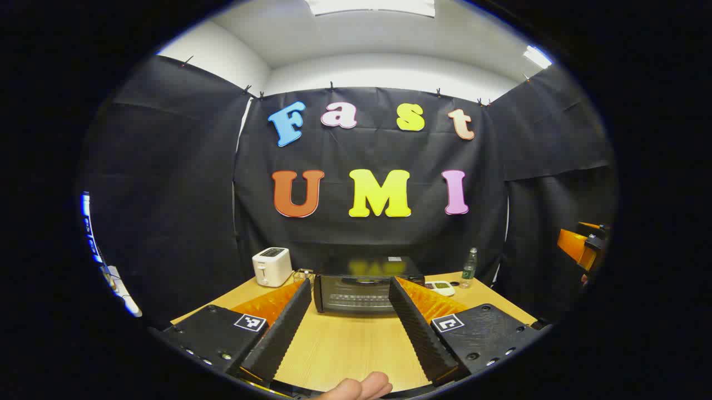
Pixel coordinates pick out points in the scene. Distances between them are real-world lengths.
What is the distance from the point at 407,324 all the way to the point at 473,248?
2.230ft

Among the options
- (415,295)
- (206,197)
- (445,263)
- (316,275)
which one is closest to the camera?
(415,295)

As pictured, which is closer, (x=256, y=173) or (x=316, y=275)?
(x=316, y=275)

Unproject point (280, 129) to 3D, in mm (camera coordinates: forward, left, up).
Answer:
(949, 456, 532)

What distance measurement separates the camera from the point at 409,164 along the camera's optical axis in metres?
0.947

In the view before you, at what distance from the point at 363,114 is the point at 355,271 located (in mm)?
978

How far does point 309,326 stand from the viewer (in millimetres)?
401

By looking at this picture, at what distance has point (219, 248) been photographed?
2.534ft

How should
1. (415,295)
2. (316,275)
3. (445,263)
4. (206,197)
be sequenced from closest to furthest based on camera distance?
(415,295) < (316,275) < (206,197) < (445,263)

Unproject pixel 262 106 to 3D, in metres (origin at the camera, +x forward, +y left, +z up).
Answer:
(0.953, 0.643, 0.786)

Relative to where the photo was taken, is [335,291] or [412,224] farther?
[412,224]

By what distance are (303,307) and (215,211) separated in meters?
0.968

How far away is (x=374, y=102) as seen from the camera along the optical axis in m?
0.973

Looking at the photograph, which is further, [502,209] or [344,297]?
[502,209]

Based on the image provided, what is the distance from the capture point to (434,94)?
0.968 meters

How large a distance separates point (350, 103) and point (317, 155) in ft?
1.524

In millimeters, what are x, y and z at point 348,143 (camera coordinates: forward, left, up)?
(950, 27, 389)

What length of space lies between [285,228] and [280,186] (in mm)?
262

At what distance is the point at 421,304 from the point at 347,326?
1.556 ft

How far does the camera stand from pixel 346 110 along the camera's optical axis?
96.5 centimetres

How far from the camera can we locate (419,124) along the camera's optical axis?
3.177ft

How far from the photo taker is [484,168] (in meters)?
0.854

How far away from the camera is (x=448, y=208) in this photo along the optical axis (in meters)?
0.879
